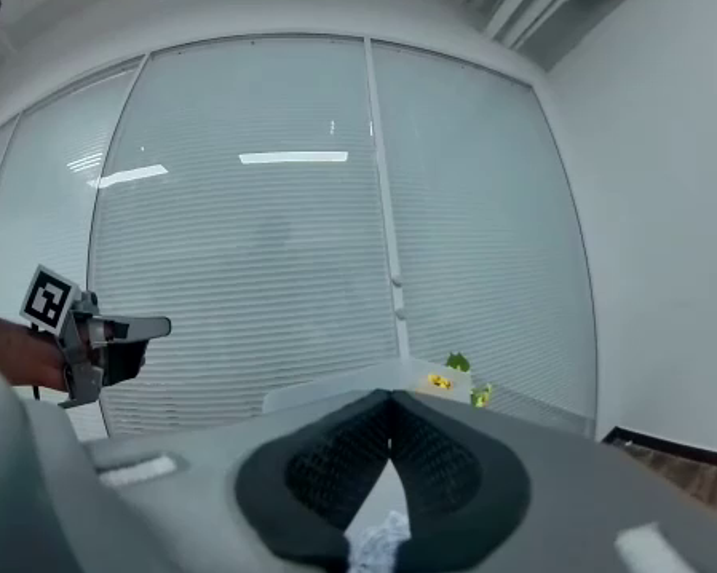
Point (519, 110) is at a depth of 0.971 meters.
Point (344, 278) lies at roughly 0.775 meters from the camera.
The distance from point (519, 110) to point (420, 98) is 0.656 meters.
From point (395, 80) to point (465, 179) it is 0.563 meters.
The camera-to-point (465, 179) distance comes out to 0.863 meters.
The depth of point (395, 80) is 0.855 meters.
